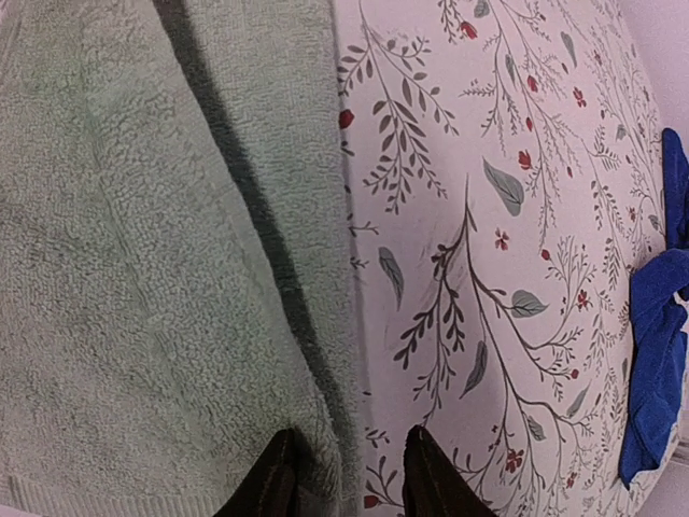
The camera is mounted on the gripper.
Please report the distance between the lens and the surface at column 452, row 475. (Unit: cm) Somewhere near 6.6 cm.
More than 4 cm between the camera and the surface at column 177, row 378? yep
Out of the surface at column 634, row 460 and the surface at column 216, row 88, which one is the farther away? That would be the surface at column 634, row 460.
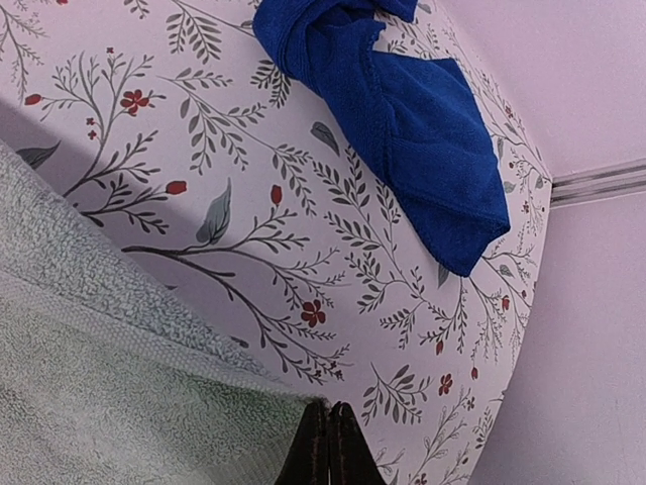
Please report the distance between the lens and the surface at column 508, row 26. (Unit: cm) Somewhere near 28.7 cm.
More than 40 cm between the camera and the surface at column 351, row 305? nope
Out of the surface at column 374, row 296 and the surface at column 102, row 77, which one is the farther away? That would be the surface at column 374, row 296.
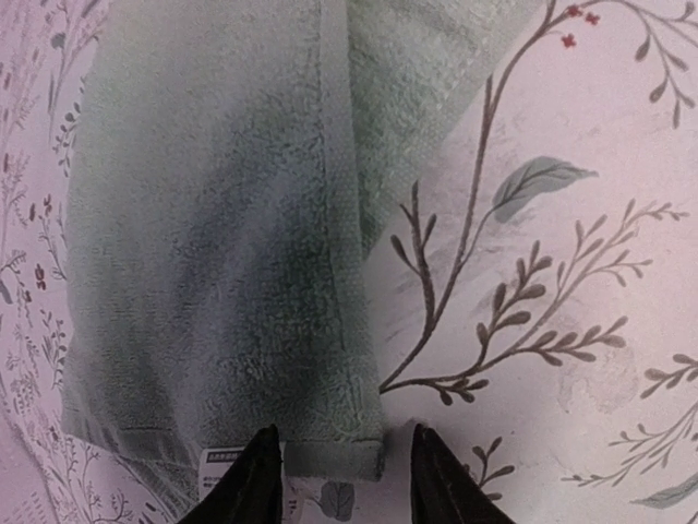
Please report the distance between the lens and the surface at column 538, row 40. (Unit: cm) Somewhere near 7.3 cm.
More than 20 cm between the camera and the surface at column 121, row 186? nope
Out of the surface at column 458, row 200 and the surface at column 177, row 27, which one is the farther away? That would be the surface at column 177, row 27.
